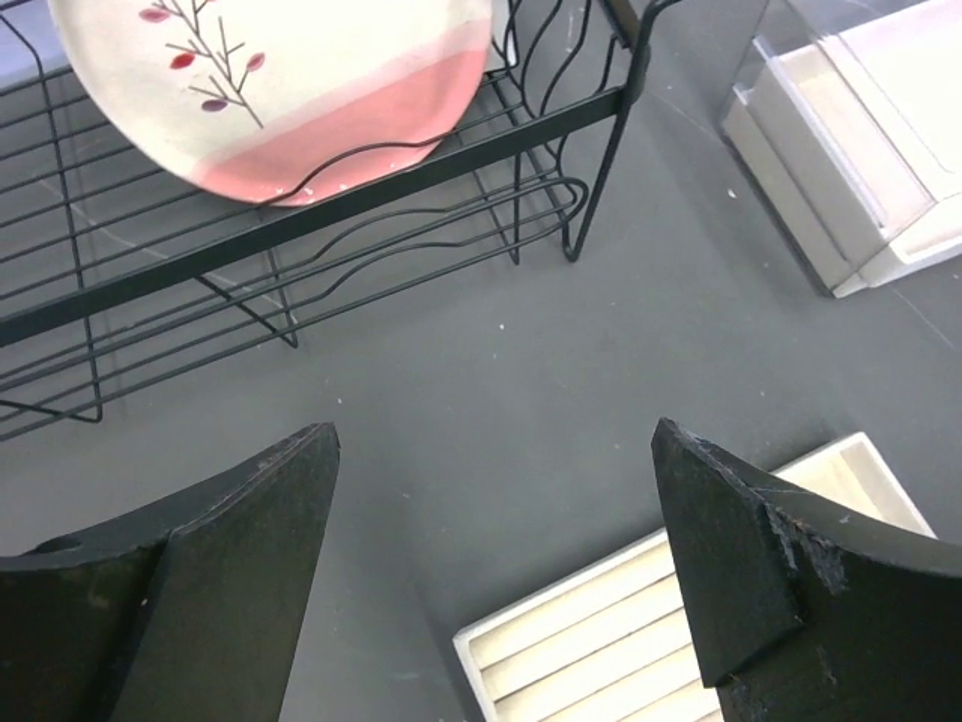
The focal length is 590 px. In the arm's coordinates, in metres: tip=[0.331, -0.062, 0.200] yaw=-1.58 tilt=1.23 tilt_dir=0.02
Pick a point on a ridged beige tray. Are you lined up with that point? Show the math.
Ridged beige tray: at (595, 647)
Where the gripper would land if it went straight down: (522, 514)
Error right in the image ≈ 0.036 m
Error up in the image ≈ -0.065 m
Image right, in the arm's axes = (cos(yaw), sin(yaw)) = (cos(-1.58), sin(-1.58)) = (-0.009, -1.000)
Image up, in the arm's axes = (-sin(yaw), cos(yaw)) = (1.000, -0.009)
Move = error right × image right + error up × image up = 0.036 × (-0.009, -1.000) + (-0.065) × (1.000, -0.009) = (-0.065, -0.035) m
New position = tip + move = (0.331, -0.062) + (-0.065, -0.035) = (0.266, -0.097) m
Distance to move = √((-0.065)² + (-0.035)²) = 0.074 m
Lined up (within 0.02 m)? 0.074 ≥ 0.02, so no
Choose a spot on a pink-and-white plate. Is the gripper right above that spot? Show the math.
Pink-and-white plate: at (242, 94)
Where the gripper would land if it went straight down: (522, 514)
Error right in the image ≈ -0.142 m
Error up in the image ≈ 0.210 m
Image right, in the arm's axes = (cos(yaw), sin(yaw)) = (cos(-1.58), sin(-1.58)) = (-0.009, -1.000)
Image up, in the arm's axes = (-sin(yaw), cos(yaw)) = (1.000, -0.009)
Move = error right × image right + error up × image up = -0.142 × (-0.009, -1.000) + 0.210 × (1.000, -0.009) = (0.211, 0.140) m
New position = tip + move = (0.331, -0.062) + (0.211, 0.140) = (0.542, 0.078) m
Distance to move = √(0.211² + 0.140²) = 0.253 m
Lined up (within 0.02 m)? 0.253 ≥ 0.02, so no
